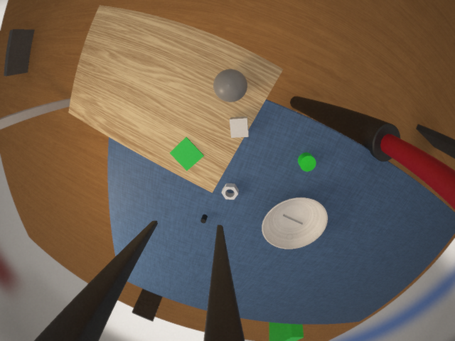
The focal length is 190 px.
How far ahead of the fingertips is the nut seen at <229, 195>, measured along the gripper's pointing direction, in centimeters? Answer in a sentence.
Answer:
The nut seen at <229, 195> lies ahead of the gripper tips, along the gripper axis, by 27.8 cm.
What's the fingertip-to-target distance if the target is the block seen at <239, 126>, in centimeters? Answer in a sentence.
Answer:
The block seen at <239, 126> lies roughly 24.7 cm from the fingertips.
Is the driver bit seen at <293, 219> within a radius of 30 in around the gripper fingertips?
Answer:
Yes.
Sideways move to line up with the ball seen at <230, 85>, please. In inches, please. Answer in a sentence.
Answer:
Compared with the fingertips, the ball seen at <230, 85> sits off to the side by 1.3 in to the right.
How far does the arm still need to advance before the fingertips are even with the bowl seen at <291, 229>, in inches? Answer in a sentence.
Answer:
The fingertips would come level with the bowl seen at <291, 229> after a forward move of 11.0 in.
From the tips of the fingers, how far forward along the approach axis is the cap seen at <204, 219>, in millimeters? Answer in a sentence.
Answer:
Looking down the gripper's axis, the fingertips are behind the cap seen at <204, 219> by 284 mm.
